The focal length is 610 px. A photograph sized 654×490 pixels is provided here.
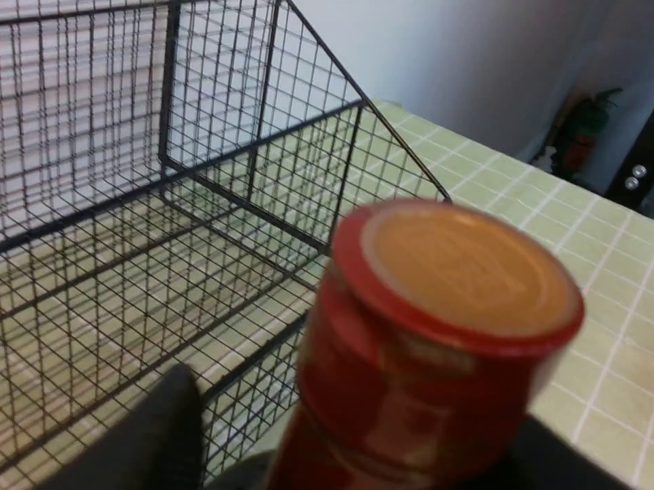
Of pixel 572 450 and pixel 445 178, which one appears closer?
pixel 572 450

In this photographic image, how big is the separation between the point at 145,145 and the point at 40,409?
233mm

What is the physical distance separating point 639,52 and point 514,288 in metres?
2.658

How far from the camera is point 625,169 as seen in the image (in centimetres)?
83.0

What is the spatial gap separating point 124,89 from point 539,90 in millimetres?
1652

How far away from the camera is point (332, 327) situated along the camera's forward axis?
0.247ft

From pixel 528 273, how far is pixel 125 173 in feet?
1.526

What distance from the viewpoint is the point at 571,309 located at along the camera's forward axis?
76 millimetres

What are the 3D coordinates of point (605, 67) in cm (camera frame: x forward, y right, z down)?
(243.2, 107.5, -68.8)

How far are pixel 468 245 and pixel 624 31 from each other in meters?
2.638

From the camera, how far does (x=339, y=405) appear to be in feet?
0.253

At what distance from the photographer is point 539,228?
2.125 ft

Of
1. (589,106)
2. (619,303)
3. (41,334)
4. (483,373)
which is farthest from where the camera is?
(589,106)

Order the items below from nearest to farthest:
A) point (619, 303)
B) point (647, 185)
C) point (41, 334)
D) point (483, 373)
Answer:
1. point (483, 373)
2. point (41, 334)
3. point (619, 303)
4. point (647, 185)

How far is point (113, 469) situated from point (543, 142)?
2.652 m

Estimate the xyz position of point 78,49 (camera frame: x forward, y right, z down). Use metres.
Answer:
(0.411, -0.167, -0.132)

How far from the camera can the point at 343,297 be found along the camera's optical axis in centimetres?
7.3

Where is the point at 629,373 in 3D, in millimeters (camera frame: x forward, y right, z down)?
(486, 234, 100)

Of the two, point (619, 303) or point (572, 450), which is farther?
point (619, 303)

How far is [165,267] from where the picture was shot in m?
0.467

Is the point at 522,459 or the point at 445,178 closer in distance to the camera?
the point at 522,459

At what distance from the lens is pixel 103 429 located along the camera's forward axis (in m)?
0.348

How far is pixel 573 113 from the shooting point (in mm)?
2523
